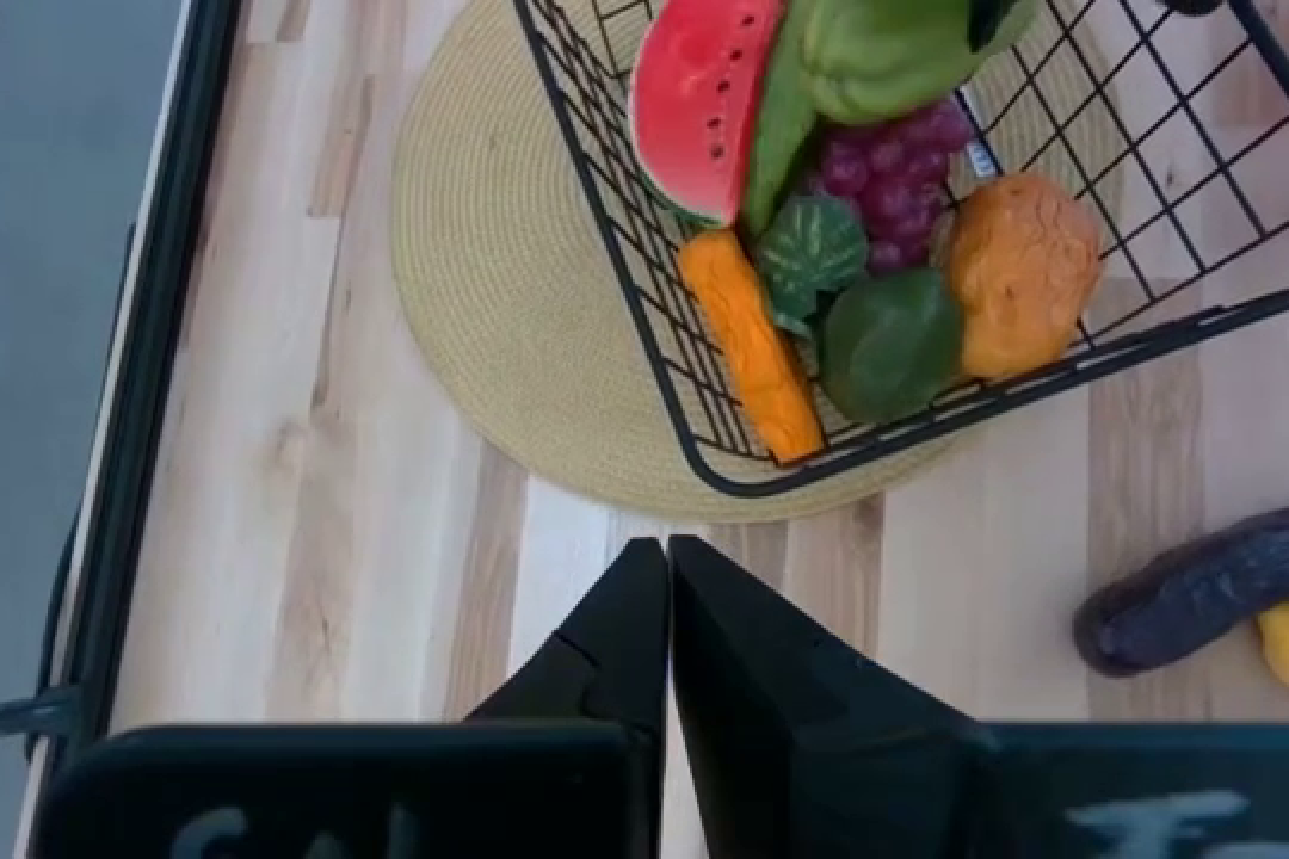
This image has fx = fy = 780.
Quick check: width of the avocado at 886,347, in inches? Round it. approximately 2 inches
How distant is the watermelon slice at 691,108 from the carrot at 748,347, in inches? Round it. approximately 5 inches
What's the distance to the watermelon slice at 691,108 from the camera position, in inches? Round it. approximately 14 inches
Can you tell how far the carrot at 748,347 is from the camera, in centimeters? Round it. approximately 36 centimeters
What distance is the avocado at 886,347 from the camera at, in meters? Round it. approximately 0.32 meters
